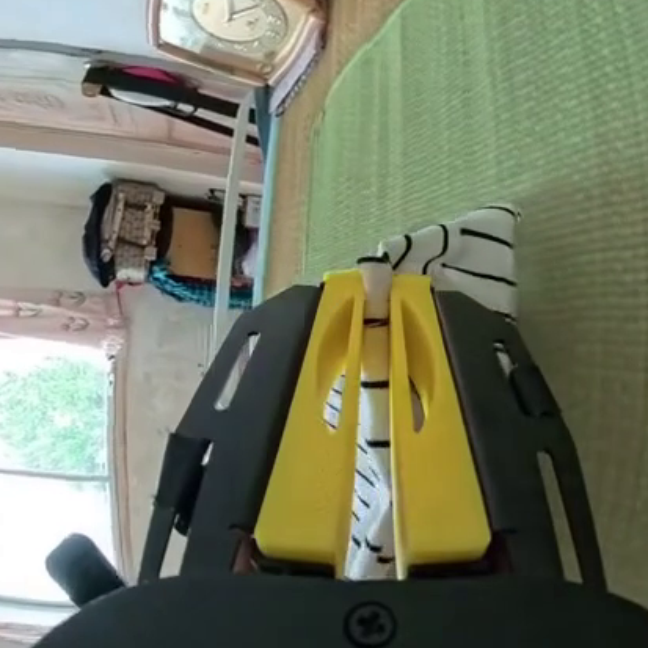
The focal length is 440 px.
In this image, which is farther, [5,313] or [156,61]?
[5,313]

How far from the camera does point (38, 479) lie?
2.525 metres

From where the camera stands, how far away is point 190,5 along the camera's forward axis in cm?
67.7

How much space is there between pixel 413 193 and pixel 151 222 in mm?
1750

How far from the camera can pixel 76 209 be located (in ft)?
7.656

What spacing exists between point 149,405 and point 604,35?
2.749 m

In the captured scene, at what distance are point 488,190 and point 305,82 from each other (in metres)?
0.605

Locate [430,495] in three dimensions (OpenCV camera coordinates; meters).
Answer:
(0.017, 0.028, 0.068)

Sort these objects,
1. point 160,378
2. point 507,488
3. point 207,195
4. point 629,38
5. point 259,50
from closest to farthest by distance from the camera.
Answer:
point 507,488
point 629,38
point 259,50
point 207,195
point 160,378

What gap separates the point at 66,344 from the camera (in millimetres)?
2303

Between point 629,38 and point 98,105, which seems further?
point 98,105

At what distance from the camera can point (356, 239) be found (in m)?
0.521

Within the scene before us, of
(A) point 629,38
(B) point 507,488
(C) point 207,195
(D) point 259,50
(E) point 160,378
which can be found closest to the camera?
(B) point 507,488

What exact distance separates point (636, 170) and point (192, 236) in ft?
6.769

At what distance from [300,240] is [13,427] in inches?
107.27

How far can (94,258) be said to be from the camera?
1.800 metres

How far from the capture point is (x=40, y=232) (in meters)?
2.267

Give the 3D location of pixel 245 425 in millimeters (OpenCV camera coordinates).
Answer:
(-14, 19, 79)

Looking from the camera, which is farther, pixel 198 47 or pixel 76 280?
pixel 76 280

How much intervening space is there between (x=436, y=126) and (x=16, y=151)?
6.182 ft

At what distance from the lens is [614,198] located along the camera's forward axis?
0.670 feet

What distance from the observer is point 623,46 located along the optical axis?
0.187m

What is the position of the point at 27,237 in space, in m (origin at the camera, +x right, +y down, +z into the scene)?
(-1.740, -0.458, 2.245)
